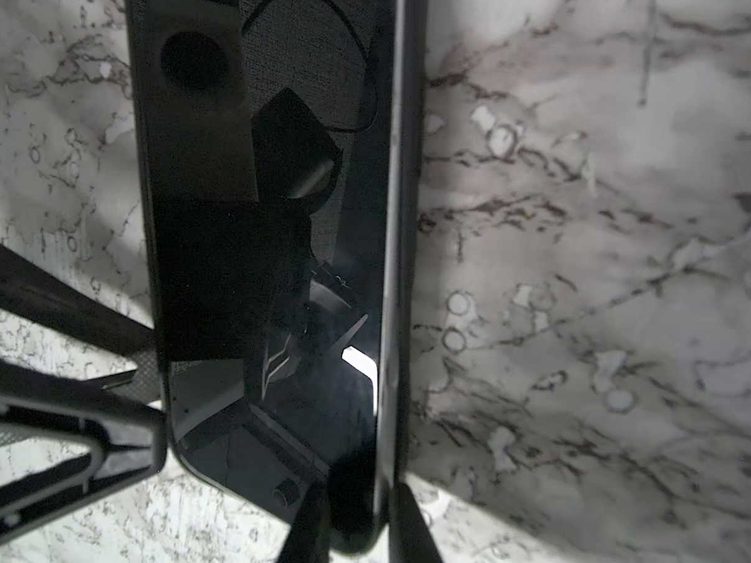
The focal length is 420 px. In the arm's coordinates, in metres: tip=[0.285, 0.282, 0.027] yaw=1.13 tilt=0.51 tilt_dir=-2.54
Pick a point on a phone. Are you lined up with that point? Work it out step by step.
Phone: pixel (285, 415)
Going straight down, the gripper lands at: (370, 485)
Offset right in the image ~ -0.024 m
Offset up in the image ~ 0.012 m
Image right, in the arm's axes = (cos(yaw), sin(yaw)) = (cos(1.13), sin(1.13)) = (0.427, 0.904)
Image up, in the arm's axes = (-sin(yaw), cos(yaw)) = (-0.904, 0.427)
Move = offset right * image right + offset up * image up = -0.024 * (0.427, 0.904) + 0.012 * (-0.904, 0.427) = (-0.021, -0.017) m
Target = tip + move = (0.285, 0.282) + (-0.021, -0.017) = (0.264, 0.265) m
Length of the move = sqrt((-0.021)**2 + (-0.017)**2) = 0.027 m
Lined up (within 0.02 m)? 0.027 >= 0.02, so no
